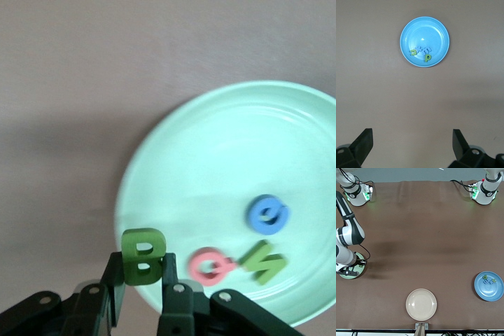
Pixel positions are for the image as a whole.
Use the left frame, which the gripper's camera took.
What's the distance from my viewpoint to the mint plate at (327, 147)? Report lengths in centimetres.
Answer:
20.4
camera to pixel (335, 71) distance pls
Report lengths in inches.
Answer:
8.0
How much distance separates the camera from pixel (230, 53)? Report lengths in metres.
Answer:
0.195
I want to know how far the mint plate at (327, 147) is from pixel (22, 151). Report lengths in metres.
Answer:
0.229
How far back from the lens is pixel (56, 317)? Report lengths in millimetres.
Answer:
104
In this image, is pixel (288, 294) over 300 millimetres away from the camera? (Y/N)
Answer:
N.
